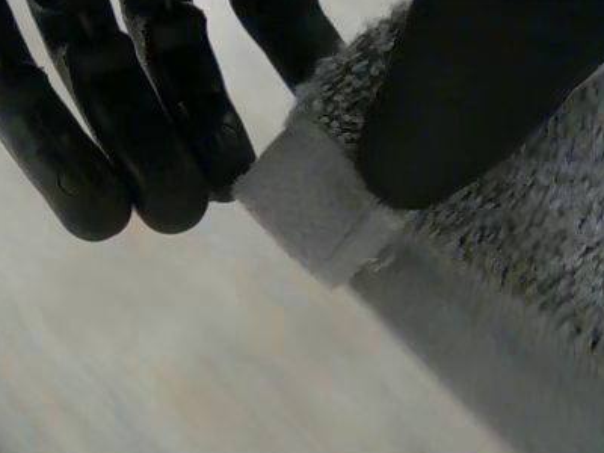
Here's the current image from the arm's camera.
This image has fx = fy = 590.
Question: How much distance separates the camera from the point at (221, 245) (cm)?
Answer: Looks like 53.3 centimetres.

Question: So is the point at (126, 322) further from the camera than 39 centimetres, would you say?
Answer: Yes

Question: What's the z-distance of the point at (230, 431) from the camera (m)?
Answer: 0.505 metres, roughly.

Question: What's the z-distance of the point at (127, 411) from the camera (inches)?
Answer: Around 19.9 inches.

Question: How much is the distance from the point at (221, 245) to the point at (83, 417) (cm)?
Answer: Straight line: 19.6 centimetres.

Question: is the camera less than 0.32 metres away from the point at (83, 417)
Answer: No

